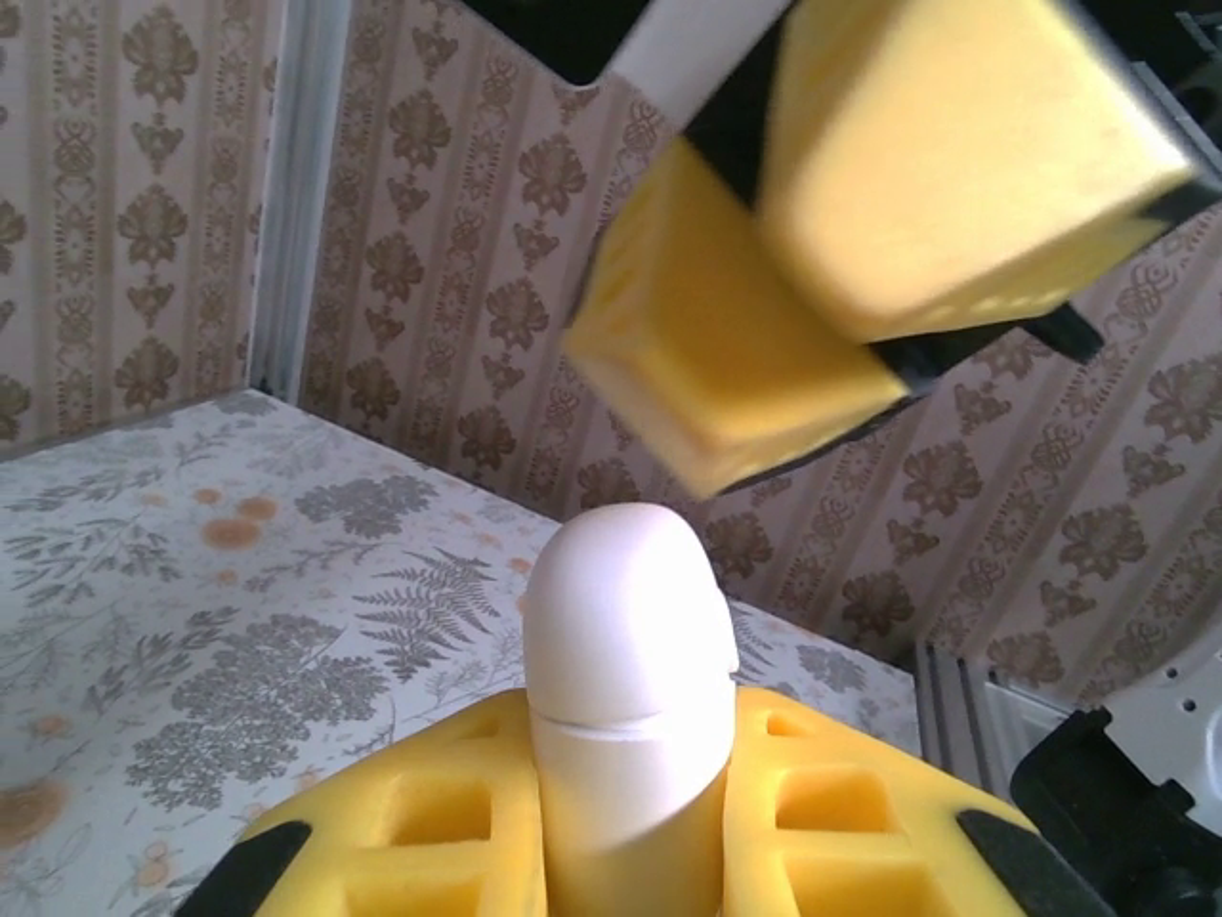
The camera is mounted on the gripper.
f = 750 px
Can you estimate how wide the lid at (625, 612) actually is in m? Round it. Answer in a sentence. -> The breadth of the lid at (625, 612) is about 0.02 metres.
